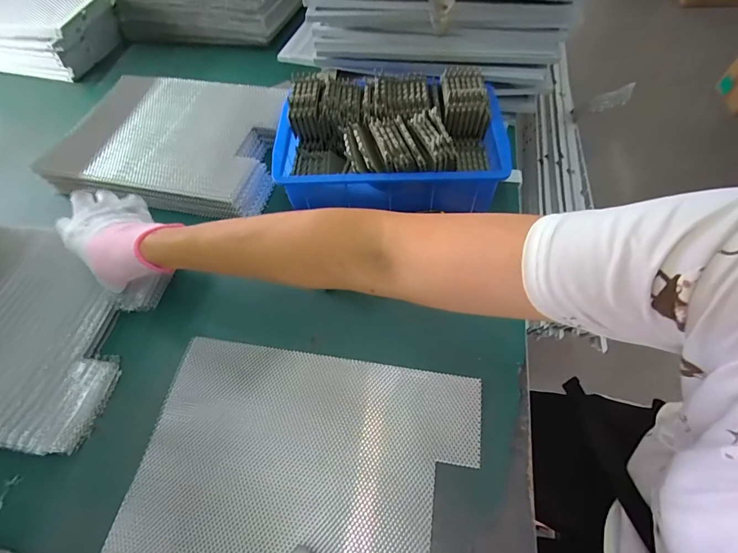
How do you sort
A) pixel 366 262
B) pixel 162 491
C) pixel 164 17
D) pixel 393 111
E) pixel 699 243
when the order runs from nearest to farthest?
1. pixel 699 243
2. pixel 366 262
3. pixel 162 491
4. pixel 393 111
5. pixel 164 17

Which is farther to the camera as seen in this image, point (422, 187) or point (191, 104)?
point (191, 104)

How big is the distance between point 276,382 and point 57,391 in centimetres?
22.2

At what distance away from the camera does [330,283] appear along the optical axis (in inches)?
12.66

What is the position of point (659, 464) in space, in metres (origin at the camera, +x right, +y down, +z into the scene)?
(0.321, 0.209, 0.405)

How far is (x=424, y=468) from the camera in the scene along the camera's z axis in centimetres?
35.7

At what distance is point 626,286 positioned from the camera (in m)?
0.195

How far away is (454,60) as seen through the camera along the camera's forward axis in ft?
1.681

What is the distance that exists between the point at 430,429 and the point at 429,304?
0.529 ft

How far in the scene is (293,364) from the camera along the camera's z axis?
1.367 ft

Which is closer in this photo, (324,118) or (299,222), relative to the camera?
(299,222)

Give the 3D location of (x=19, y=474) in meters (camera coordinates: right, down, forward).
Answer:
(-0.344, 0.195, 0.360)

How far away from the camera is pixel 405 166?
44.1cm

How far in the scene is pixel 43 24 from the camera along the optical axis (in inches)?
31.52

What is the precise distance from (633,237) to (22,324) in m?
0.588

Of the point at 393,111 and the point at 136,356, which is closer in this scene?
the point at 136,356

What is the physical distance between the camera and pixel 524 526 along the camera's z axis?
0.327 metres

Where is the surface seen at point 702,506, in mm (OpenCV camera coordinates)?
(208, 144, 228)

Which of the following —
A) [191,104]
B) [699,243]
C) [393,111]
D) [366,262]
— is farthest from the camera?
[191,104]

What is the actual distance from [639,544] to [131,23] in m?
1.196

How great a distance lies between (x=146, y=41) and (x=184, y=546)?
94.2 centimetres

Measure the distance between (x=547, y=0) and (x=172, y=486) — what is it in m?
0.668

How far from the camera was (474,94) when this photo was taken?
48.1 centimetres
